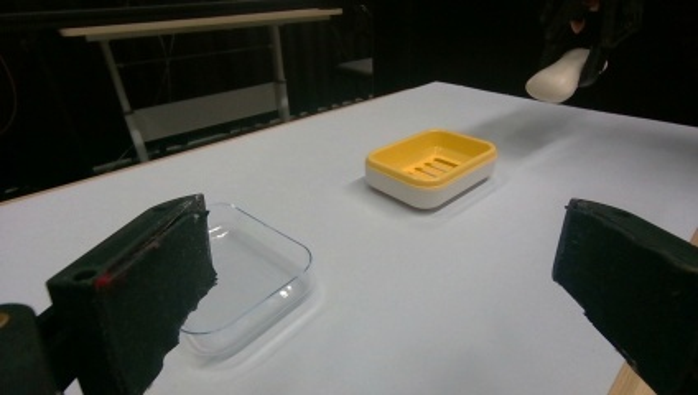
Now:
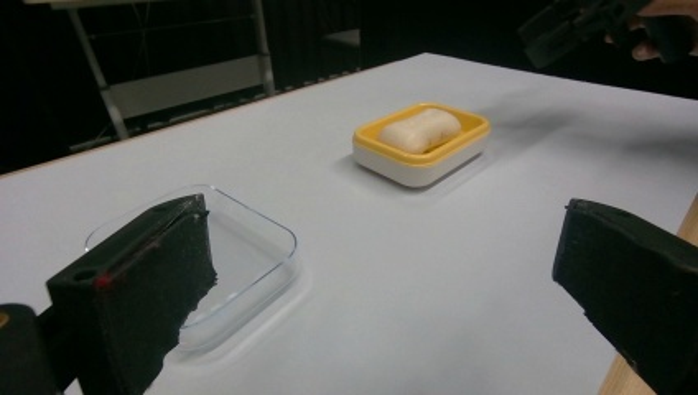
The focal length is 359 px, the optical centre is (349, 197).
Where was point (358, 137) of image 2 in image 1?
[370, 161]
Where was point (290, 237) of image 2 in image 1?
[305, 253]
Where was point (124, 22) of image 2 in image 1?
[150, 52]
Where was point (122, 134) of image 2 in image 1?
[143, 156]
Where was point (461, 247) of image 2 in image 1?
[468, 266]
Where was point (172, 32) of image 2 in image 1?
[193, 61]
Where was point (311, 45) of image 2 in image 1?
[326, 73]
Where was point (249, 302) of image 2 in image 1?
[266, 312]
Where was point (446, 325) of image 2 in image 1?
[453, 338]
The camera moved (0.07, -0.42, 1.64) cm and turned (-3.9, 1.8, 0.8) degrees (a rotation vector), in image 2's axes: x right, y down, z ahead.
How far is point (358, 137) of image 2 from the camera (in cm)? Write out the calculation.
In image 1: (370, 161)
Lens distortion: small
Without the rotation = (370, 161) rotated by (3.9, -1.8, -0.8) degrees = (358, 136)
Shift in y = 136 - 137 = -1 px, too small to triangulate
Depth ~ 34.6 cm
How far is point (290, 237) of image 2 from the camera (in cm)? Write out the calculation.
In image 1: (305, 253)
Lens distortion: small
Without the rotation = (305, 253) rotated by (3.9, -1.8, -0.8) degrees = (295, 229)
Shift in y = 229 - 237 = -8 px, too small to triangulate
Depth ~ 24.8 cm
